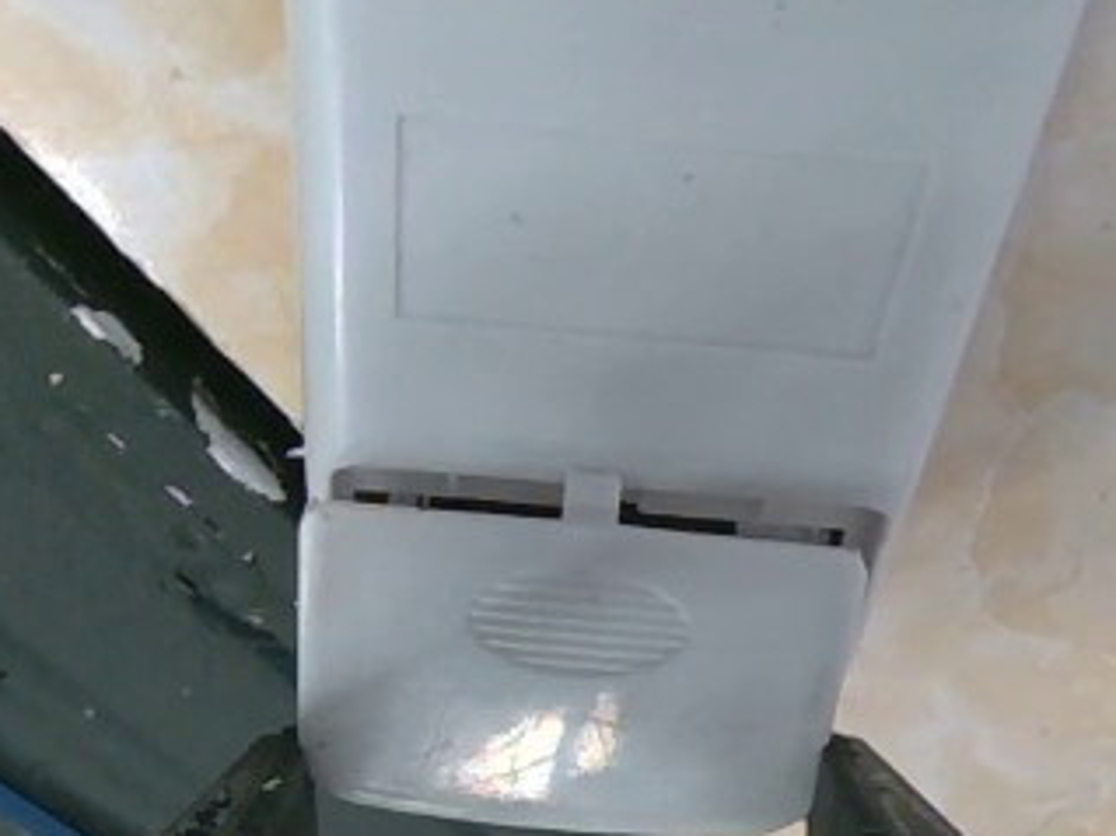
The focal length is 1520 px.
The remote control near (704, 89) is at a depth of 10.2 centimeters.
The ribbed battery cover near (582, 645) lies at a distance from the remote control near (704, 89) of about 5.2 centimeters.
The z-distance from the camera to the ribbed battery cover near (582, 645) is 13.5 centimeters.
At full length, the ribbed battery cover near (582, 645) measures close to 4.8 centimeters.
